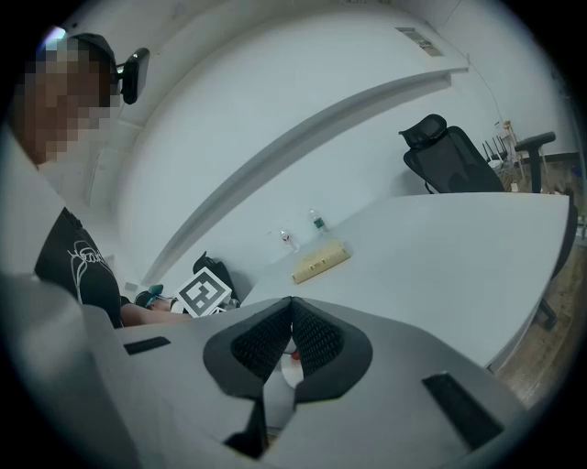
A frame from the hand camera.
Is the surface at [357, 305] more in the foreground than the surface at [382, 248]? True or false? True
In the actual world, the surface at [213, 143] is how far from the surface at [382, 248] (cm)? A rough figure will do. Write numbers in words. One hundred twenty-five centimetres
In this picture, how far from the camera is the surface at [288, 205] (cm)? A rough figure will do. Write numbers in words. One hundred two centimetres
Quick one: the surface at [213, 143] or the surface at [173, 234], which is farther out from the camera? The surface at [173, 234]
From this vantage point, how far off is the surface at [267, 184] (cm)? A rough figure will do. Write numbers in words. One hundred one centimetres
